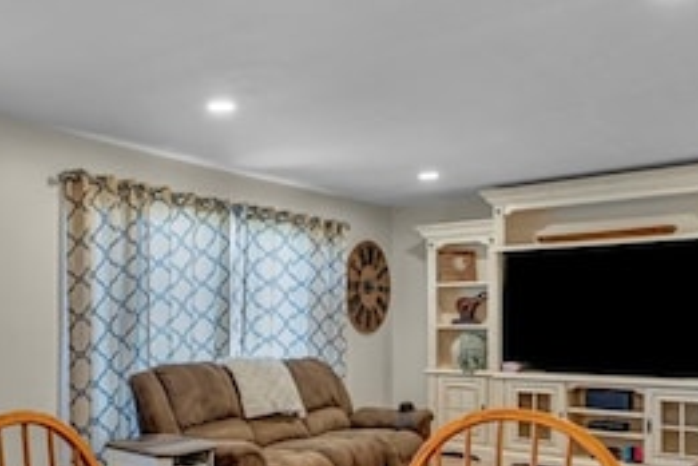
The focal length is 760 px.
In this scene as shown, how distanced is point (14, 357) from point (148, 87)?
5.25ft

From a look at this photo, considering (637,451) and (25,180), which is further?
(637,451)

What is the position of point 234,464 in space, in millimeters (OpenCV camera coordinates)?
(-597, 1198, 3770)

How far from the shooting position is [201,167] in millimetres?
5306

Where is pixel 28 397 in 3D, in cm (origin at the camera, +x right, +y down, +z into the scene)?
(-177, 89, 384)

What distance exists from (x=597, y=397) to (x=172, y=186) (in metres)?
3.69

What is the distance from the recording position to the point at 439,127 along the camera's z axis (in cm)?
472

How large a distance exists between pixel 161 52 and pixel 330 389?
3.07 meters

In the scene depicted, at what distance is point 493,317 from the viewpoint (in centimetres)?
662

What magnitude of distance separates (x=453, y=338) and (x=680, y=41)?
4017mm

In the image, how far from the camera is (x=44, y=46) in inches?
119

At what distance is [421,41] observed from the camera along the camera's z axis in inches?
132

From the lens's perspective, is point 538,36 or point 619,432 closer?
point 538,36

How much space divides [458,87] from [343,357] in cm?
322

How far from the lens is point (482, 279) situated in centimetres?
696

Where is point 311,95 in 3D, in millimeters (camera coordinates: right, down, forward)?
(-223, -665, 3946)

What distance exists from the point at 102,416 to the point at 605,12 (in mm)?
3127

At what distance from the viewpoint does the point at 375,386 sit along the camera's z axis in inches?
283

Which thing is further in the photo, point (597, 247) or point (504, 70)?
point (597, 247)

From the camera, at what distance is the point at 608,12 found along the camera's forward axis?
319 cm

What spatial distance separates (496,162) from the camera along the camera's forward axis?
5744 millimetres
